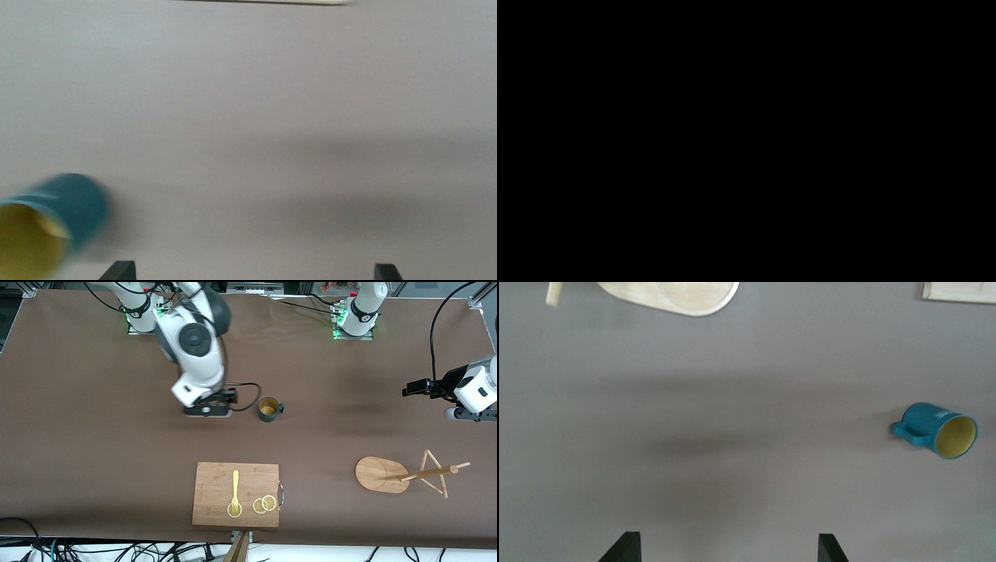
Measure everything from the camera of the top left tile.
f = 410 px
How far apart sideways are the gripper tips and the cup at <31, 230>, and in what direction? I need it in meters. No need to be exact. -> left: 0.24 m
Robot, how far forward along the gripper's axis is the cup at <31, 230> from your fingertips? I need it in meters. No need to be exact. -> around 0.23 m
